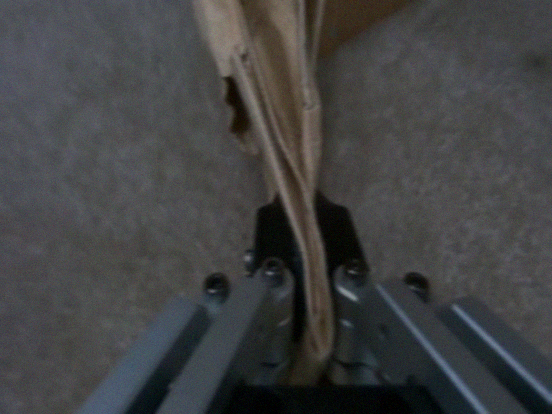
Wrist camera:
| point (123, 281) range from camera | 0.141 metres. |
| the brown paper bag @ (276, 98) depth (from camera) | 0.114 metres. |
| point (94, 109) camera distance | 0.182 metres. |
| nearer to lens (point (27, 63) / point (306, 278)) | Point (306, 278). |
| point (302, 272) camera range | 0.103 metres. |
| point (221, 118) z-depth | 0.188 metres. |
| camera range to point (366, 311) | 0.089 metres. |
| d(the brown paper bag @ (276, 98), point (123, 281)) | 0.102 metres. |
